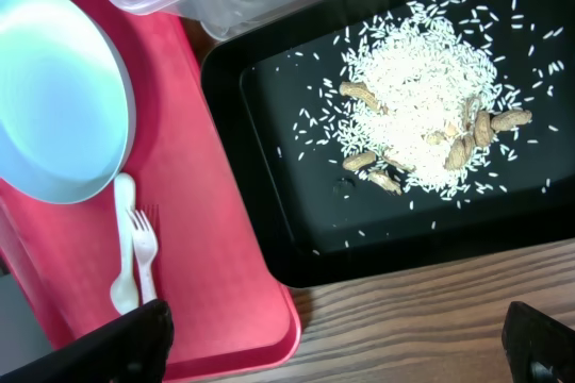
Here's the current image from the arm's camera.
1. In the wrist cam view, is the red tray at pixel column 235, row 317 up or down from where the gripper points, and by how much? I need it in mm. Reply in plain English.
In the wrist view, the vertical jog that puts the tool tip in line with the red tray is 177 millimeters down.
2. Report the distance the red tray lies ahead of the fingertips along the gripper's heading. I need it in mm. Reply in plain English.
The along-axis distance from the fingertips to the red tray works out to 177 millimeters.
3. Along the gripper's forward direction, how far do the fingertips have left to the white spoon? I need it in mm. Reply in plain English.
Projected onto the approach axis, the distance from the fingertips to the white spoon comes to 197 millimeters.
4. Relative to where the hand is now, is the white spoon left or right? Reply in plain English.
For alignment with the white spoon, the direction of travel is left.
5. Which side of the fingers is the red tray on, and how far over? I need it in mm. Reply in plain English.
The horizontal offset in the image from the tool tip to the red tray is 98 millimeters left.
